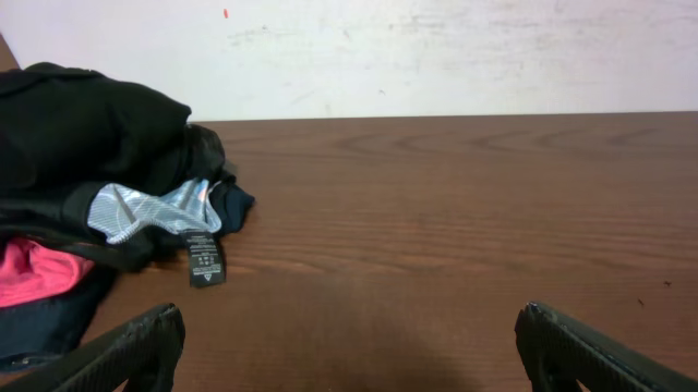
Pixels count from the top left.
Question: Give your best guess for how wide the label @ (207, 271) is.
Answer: 2.5cm

